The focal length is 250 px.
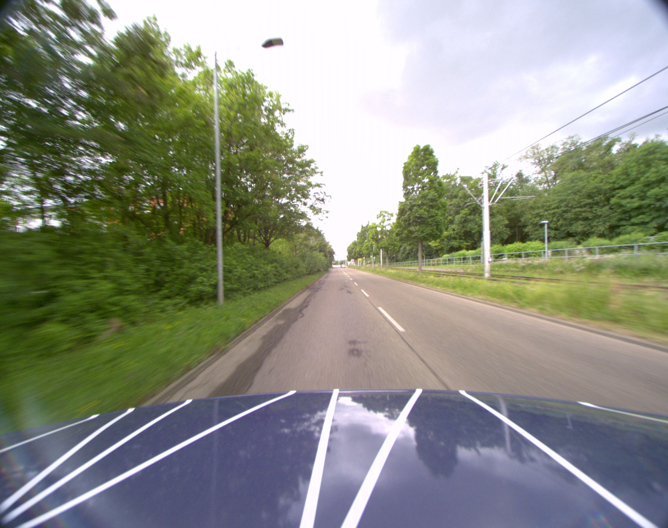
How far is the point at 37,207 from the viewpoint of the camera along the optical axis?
30.0 feet

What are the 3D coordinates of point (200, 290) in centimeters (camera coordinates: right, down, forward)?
(-406, 80, 749)

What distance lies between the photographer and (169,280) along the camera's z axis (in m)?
7.49

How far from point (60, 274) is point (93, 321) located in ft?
3.71

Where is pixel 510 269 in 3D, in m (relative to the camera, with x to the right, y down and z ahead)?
(16.10, 0.46, 22.18)

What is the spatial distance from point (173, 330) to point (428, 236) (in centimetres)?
1602

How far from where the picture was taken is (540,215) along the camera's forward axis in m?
44.4

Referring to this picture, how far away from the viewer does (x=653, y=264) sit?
12.3 meters

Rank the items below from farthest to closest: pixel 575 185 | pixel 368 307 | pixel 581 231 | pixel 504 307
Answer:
pixel 575 185
pixel 581 231
pixel 368 307
pixel 504 307

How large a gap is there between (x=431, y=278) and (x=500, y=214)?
41.9 meters

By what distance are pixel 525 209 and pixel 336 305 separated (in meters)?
54.4

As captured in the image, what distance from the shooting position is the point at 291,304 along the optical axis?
10.6 meters

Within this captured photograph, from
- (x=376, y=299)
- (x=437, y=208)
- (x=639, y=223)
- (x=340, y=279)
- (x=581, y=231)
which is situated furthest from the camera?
(x=581, y=231)

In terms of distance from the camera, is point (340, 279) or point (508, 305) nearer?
point (508, 305)

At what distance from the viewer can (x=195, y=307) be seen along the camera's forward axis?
7.68m

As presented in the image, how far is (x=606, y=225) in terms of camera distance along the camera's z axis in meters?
34.0

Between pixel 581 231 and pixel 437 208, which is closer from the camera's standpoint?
pixel 437 208

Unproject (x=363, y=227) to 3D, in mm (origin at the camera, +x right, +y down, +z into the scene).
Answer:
(7016, -8611, 57523)

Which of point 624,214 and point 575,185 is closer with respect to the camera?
point 624,214

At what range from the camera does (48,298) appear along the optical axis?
4530 millimetres

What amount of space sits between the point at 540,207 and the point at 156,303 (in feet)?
187

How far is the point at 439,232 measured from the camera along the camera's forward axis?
17.4 metres

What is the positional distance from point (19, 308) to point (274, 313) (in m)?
5.57
